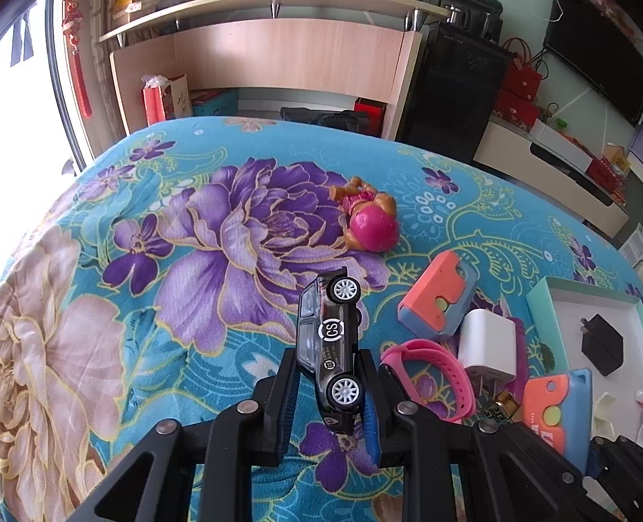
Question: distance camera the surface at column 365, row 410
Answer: 8.8 centimeters

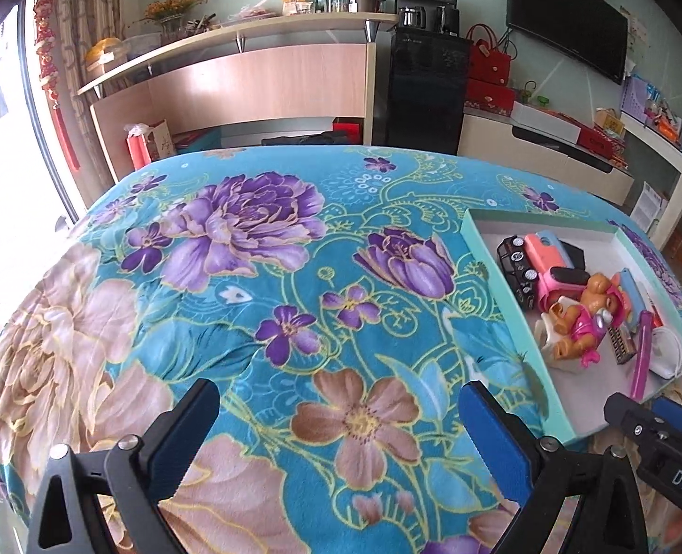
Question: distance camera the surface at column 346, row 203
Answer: 31.4 centimeters

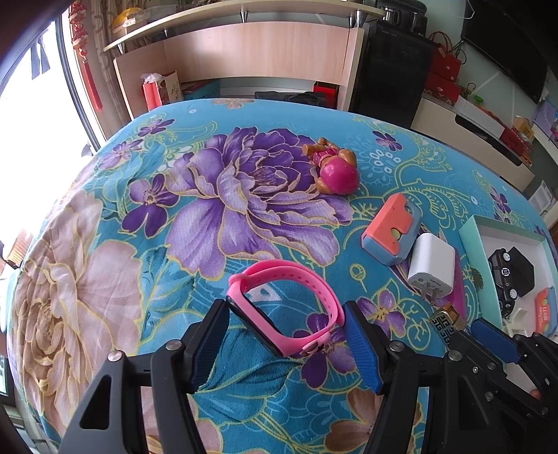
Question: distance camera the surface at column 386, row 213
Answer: 16.9 centimeters

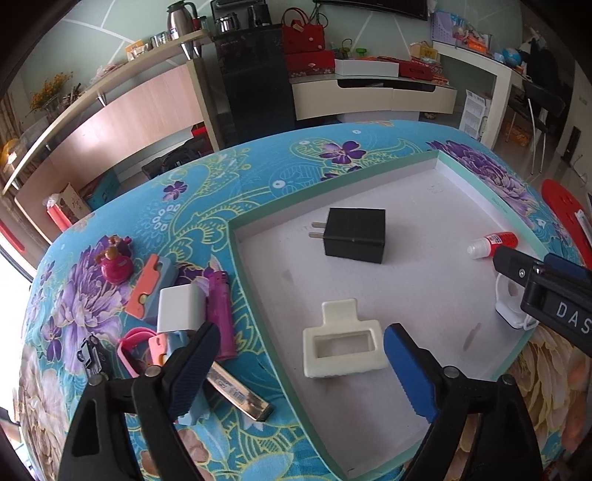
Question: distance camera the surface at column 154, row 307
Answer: 17.9 centimeters

